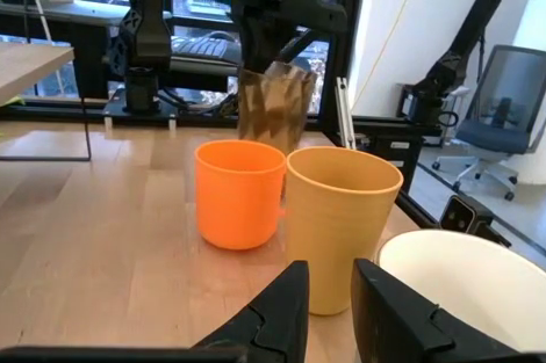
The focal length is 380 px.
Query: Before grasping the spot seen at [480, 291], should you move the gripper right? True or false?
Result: true
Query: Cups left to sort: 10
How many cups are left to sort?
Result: 10 cups
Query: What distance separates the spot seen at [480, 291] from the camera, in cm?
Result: 17.3 cm
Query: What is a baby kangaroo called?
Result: A joey
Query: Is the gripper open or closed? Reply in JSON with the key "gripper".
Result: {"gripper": "open"}
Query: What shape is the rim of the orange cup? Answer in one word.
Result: Round
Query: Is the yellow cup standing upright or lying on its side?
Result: Standing upright
